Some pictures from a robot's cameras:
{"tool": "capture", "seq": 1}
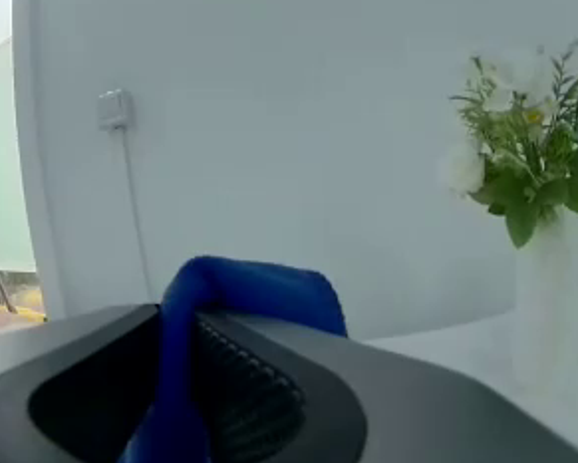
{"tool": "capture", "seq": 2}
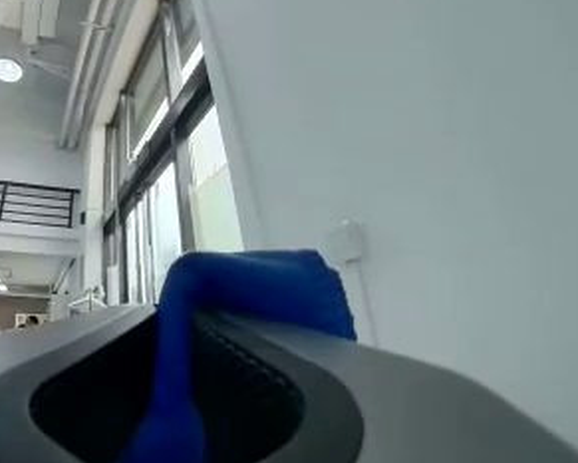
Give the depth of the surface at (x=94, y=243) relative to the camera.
The surface at (x=94, y=243) sits about 377.5 centimetres away.
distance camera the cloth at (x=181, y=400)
About 10.5 centimetres from the camera.
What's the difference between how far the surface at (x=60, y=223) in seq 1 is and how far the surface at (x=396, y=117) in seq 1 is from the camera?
It's 9.4 centimetres deeper.
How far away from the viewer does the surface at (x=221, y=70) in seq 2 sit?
Maybe 113.5 centimetres.
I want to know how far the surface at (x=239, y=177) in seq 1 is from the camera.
The camera is 60.3 centimetres from the surface at (x=239, y=177) in seq 1.
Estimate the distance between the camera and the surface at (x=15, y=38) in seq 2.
The depth is 256.6 centimetres.
